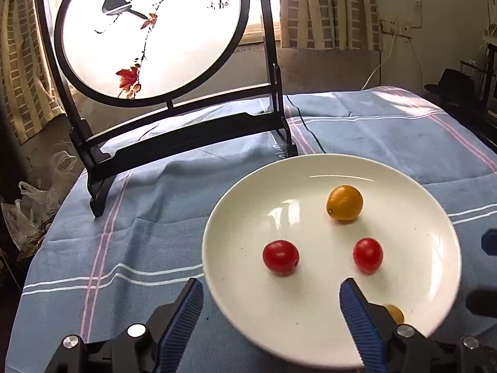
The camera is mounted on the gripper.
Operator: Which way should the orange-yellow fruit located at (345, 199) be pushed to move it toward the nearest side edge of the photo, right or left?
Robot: right
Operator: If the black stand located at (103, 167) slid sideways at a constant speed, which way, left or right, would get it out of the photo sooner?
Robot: left
